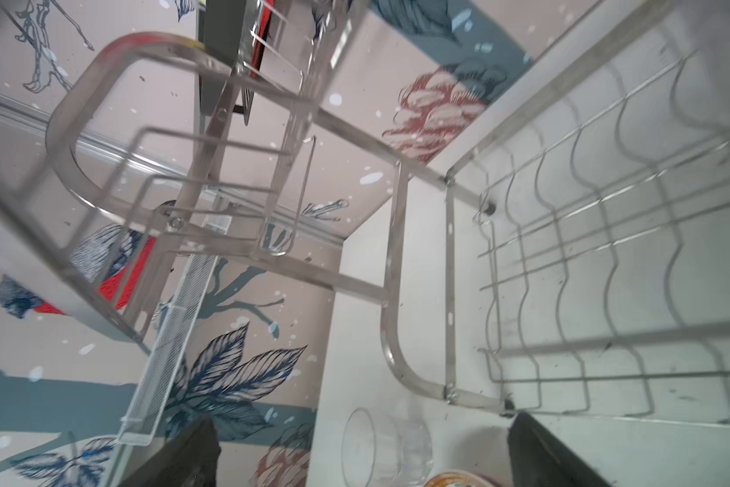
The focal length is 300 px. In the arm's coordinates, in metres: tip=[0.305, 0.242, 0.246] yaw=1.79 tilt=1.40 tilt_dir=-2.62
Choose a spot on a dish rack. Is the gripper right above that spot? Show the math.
Dish rack: pixel (569, 375)
Going straight down, the gripper lands at: (684, 485)
Error right in the image ≈ -0.034 m
Error up in the image ≈ 0.077 m
Image right, in the arm's axes = (cos(yaw), sin(yaw)) = (cos(1.79), sin(1.79)) = (-0.217, 0.976)
Image up, in the arm's axes = (-sin(yaw), cos(yaw)) = (-0.976, -0.217)
Move = error right × image right + error up × image up = -0.034 × (-0.217, 0.976) + 0.077 × (-0.976, -0.217) = (-0.068, -0.050) m
New position = tip + move = (0.305, 0.242) + (-0.068, -0.050) = (0.237, 0.192) m
Length of the move = √((-0.068)² + (-0.050)²) = 0.084 m
Lined up (within 0.02 m)? 0.084 ≥ 0.02, so no
